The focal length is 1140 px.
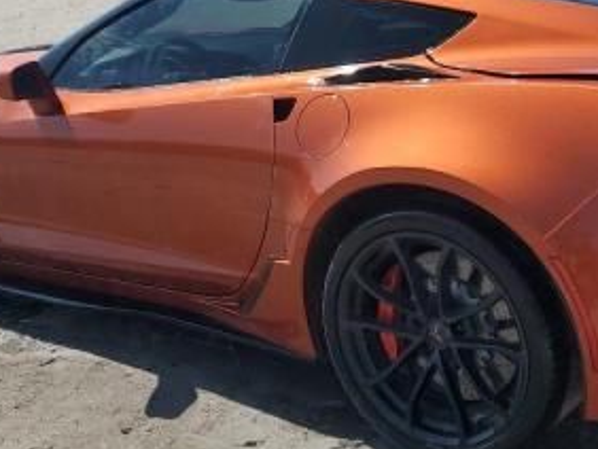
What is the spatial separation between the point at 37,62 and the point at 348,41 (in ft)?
4.43

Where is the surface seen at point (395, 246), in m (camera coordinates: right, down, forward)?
(0.26, 0.06, 3.12)

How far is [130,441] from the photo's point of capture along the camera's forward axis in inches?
140

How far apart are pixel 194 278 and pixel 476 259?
1.09 meters

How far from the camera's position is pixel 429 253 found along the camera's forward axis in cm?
311

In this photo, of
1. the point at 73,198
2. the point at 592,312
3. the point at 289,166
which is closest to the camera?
the point at 592,312

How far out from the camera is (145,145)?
3722 mm

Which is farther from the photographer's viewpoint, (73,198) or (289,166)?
(73,198)

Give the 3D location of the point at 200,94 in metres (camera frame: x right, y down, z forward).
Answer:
(-0.31, -0.41, 3.61)

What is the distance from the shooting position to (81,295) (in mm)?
4098

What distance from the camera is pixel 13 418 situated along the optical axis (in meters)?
3.76

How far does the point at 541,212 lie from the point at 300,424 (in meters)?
1.17

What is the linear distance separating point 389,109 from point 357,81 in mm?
165

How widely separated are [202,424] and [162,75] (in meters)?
1.17

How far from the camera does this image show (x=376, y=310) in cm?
331

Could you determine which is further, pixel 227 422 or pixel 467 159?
pixel 227 422

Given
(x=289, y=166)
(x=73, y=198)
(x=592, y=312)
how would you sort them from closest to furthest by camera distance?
(x=592, y=312)
(x=289, y=166)
(x=73, y=198)

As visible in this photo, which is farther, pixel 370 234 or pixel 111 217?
pixel 111 217

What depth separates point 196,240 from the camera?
3654 millimetres

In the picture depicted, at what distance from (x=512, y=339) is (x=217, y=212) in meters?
1.03

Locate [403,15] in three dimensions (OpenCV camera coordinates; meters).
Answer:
(0.31, -0.61, 3.31)

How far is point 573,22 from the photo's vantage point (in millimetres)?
3093

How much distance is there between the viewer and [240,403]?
12.2 ft
